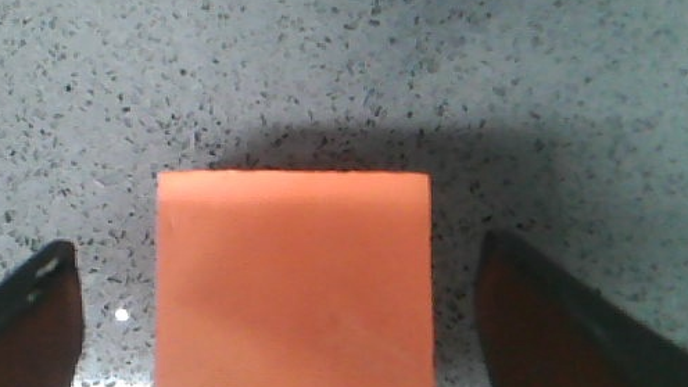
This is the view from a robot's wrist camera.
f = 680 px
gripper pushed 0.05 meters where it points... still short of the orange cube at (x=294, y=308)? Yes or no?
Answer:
No.
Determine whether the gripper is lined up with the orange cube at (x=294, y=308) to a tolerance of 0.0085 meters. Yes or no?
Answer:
No.
